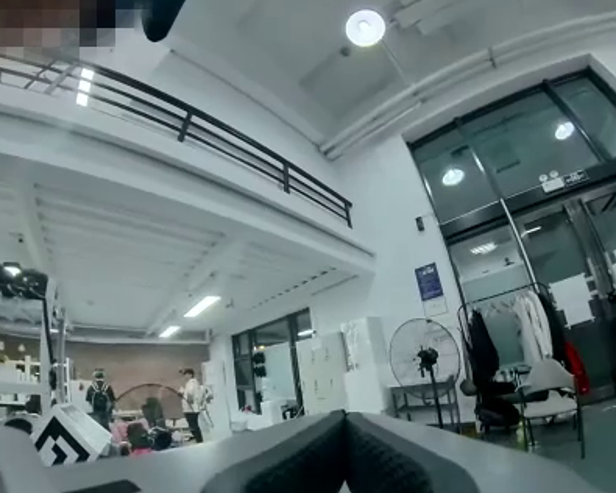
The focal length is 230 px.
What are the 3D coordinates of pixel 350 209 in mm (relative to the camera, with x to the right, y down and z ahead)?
(645, -584, 3665)

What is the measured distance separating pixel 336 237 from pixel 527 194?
7.884 feet

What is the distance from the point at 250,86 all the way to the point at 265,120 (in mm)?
536

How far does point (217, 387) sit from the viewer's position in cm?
475.8

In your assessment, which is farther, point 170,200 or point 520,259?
point 520,259

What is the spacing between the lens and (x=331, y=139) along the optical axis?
150.58 inches

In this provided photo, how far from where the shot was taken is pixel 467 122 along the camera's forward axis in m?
3.024

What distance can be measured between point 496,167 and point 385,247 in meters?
1.907

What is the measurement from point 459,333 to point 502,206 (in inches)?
65.20

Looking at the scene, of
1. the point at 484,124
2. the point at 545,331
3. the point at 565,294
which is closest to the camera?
the point at 545,331

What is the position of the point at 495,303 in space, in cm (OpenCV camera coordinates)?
(196.3, 53.4, 194.4)

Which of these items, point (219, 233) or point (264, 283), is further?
point (264, 283)

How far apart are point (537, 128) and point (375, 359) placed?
386.0 cm

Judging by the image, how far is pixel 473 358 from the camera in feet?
5.853

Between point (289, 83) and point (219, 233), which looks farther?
point (289, 83)

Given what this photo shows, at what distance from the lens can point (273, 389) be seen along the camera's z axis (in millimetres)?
4151

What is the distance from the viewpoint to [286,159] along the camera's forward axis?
290.8 centimetres

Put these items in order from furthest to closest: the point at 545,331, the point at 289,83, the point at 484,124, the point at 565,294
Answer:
1. the point at 289,83
2. the point at 484,124
3. the point at 565,294
4. the point at 545,331

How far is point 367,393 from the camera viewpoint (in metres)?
2.170

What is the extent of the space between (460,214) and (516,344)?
5.812 ft

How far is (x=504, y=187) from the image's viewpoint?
7.922 ft

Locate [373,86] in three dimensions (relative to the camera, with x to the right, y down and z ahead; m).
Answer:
(1.042, -2.878, 3.795)

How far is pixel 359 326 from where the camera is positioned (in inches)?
104.30
